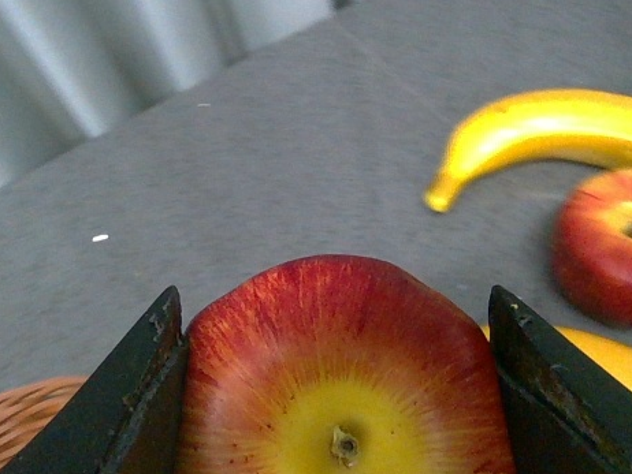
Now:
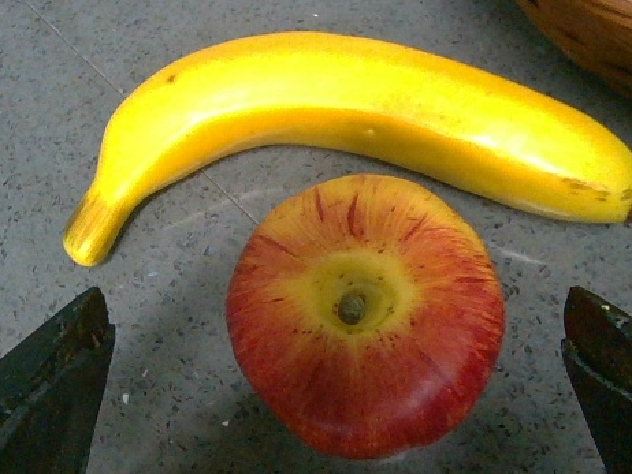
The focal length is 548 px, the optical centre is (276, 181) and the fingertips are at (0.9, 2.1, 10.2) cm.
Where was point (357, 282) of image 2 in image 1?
out of view
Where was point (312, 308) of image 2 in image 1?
[614, 226]
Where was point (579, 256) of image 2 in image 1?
out of view
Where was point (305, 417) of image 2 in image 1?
[612, 272]
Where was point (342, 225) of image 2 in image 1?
out of view
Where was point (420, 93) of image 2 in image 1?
out of view
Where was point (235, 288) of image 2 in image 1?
[566, 214]
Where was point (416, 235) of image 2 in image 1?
out of view
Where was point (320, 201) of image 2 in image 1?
[619, 177]
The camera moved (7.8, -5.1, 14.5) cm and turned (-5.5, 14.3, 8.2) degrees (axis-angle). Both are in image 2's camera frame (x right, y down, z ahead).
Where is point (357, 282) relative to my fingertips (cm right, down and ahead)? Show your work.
In image 1: out of view, so can't triangulate
Estimated depth ≈ 12.9 cm
Right of the camera = (x - centre x) × depth / focal length = (357 - 276) × 12.9 / 548 = 1.9 cm
Down from the camera = (y - centre y) × depth / focal length = (282 - 181) × 12.9 / 548 = 2.4 cm
From the fingertips = (right, down, depth) - fingertips = (1.9, 2.4, 12.9) - (0.9, 2.1, 10.2) = (1.0, 0.3, 2.7) cm
Between the fingers? no
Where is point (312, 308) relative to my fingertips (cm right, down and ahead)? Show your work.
In image 1: (614, 226)
Lens distortion: small
Corrected for the turn = (614, 226) rotated by (5.5, -14.3, -8.2) degrees = (447, 137)
Shift in y = 137 - 308 = -171 px
Pixels from centre = 137 - 181 = -44 px
Depth = (focal length × move down - pixels from centre × move ahead) / shift = (548 × (-5.1) - (-44) × 14.5) / (-171) = (-2794.8 - (-638)) / (-171) = -2156.8 / (-171) = 12.6 cm
Right of the camera = (x - centre x) × depth / focal length = (312 - 276) × 12.6 / 548 = 0.8 cm
Down from the camera = (y - centre y) × depth / focal length = (308 - 181) × 12.6 / 548 = 2.9 cm
From the fingertips = (right, down, depth) - fingertips = (0.8, 2.9, 12.6) - (0.9, 2.1, 10.2) = (-0.1, 0.8, 2.4) cm
Between the fingers? no
